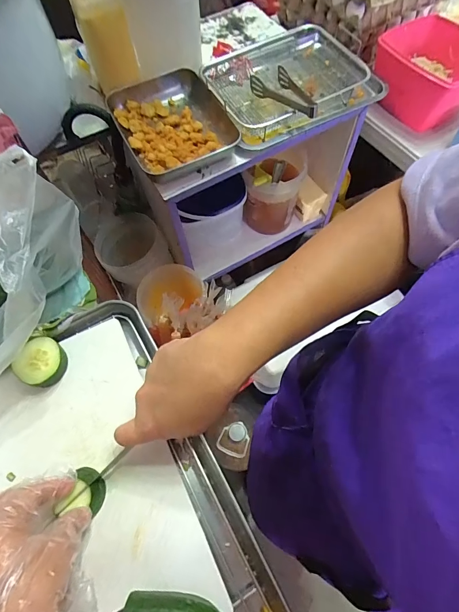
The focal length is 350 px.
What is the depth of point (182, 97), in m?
0.67
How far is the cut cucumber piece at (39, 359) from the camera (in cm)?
34.1
